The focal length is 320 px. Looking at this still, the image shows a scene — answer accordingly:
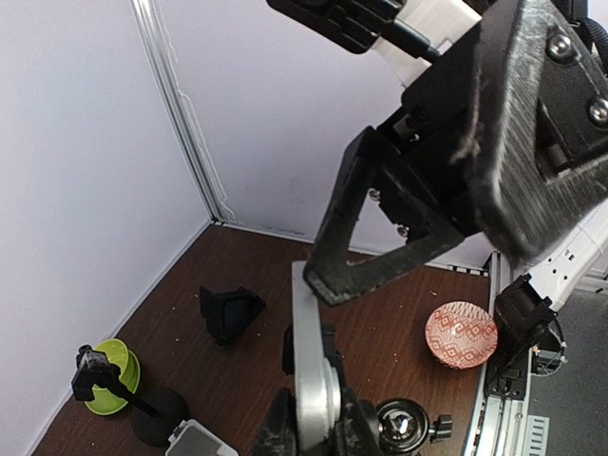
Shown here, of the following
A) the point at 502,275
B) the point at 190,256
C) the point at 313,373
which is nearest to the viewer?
the point at 313,373

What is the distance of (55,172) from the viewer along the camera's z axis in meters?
0.46

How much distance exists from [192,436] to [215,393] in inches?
5.20

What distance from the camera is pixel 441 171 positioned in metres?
0.14

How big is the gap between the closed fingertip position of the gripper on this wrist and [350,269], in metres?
0.04

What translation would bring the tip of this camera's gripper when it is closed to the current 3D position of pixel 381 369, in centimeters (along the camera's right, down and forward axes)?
(10.9, 15.8, 38.2)

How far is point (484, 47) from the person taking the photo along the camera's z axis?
0.06 meters

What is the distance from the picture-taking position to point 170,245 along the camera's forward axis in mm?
764

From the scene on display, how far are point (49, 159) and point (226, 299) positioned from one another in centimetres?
43.8

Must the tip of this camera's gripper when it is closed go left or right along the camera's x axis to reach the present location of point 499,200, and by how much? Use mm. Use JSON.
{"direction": "right", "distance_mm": 27}

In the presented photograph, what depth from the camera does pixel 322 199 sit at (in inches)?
28.30

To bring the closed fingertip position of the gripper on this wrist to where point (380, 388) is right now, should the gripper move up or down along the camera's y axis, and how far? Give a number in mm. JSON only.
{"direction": "down", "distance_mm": 181}

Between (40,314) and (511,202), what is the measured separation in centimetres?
71.7

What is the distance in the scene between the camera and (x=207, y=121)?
70.2 centimetres

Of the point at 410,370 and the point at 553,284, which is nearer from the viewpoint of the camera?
the point at 553,284

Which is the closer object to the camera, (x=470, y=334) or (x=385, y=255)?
(x=385, y=255)

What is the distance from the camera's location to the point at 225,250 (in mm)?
757

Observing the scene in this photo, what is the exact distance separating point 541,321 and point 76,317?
822 mm

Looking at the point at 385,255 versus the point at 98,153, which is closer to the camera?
the point at 385,255

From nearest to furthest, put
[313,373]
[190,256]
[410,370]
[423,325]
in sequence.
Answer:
[313,373] → [410,370] → [423,325] → [190,256]

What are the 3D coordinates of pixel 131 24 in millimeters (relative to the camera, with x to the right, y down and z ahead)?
(-406, -478, 528)

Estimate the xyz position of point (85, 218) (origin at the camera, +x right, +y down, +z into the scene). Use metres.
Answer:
(-0.464, -0.039, 0.539)

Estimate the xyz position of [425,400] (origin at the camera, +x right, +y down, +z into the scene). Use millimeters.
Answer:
(170, 246, 421)

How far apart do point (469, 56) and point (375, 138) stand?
0.05 metres

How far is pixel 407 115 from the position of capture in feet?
0.44

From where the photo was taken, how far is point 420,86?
0.11 metres

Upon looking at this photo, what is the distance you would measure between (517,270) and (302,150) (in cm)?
51.2
